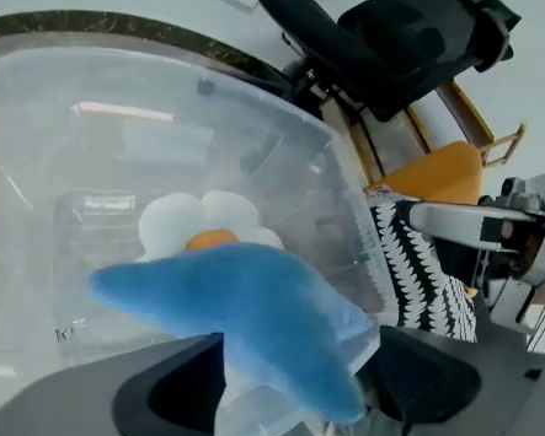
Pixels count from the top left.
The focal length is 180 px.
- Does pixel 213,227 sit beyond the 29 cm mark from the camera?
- Yes
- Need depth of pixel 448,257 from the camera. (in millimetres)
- Approx. 138 mm
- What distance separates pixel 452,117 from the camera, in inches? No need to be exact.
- Approx. 26 in
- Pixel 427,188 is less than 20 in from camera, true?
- Yes
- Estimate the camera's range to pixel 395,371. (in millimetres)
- Approx. 69 mm
